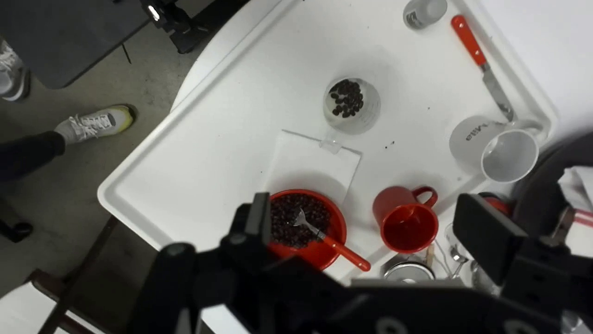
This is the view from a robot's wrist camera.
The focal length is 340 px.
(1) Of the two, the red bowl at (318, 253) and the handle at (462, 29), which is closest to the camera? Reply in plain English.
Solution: Between the handle at (462, 29) and the red bowl at (318, 253), the nearer to the camera turns out to be the handle.
